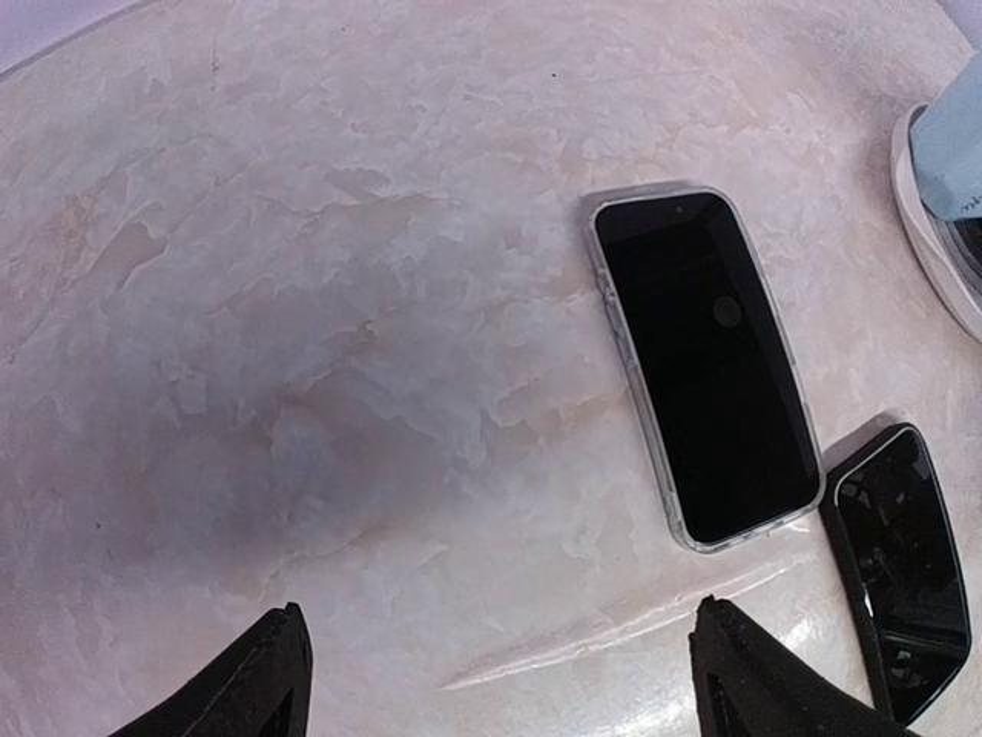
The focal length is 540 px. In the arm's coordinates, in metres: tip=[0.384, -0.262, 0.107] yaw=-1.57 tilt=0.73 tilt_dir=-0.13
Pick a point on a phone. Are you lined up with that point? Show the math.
Phone: pixel (691, 307)
Where the gripper would land if it went straight down: (468, 579)
Error right in the image ~ 0.092 m
Error up in the image ~ 0.104 m
Image right, in the arm's axes = (cos(yaw), sin(yaw)) = (cos(-1.57), sin(-1.57)) = (0.001, -1.000)
Image up, in the arm's axes = (-sin(yaw), cos(yaw)) = (1.000, 0.001)
Move = error right * image right + error up * image up = 0.092 * (0.001, -1.000) + 0.104 * (1.000, 0.001) = (0.104, -0.092) m
Goal = tip + move = (0.384, -0.262) + (0.104, -0.092) = (0.488, -0.354) m
Length of the move = sqrt(0.104**2 + (-0.092)**2) = 0.139 m
Lined up (within 0.02 m)? 0.139 >= 0.02, so no
